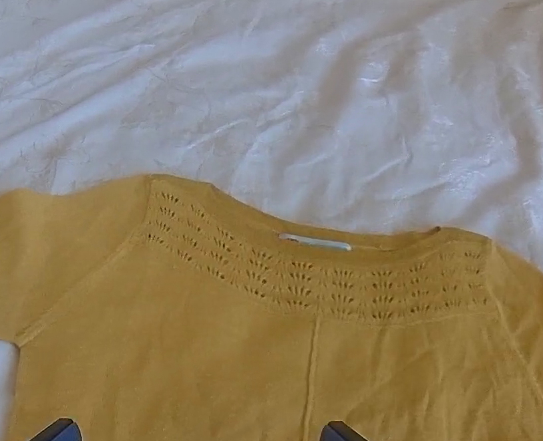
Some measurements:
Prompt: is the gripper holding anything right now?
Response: no, it doesn't look like anything is held between the two gripper tips at the bottom edge.

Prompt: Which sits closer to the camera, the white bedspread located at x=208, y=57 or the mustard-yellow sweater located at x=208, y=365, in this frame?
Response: mustard-yellow sweater

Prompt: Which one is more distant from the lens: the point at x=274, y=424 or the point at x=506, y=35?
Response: point at x=506, y=35

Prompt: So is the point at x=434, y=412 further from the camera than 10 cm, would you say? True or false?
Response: True

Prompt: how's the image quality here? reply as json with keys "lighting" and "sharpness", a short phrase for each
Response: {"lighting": "somewhat dim and soft", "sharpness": "a bit soft, but details are visible"}

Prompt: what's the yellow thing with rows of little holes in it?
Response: a knit sweater or top

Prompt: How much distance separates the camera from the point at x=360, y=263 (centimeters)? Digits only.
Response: 39.9

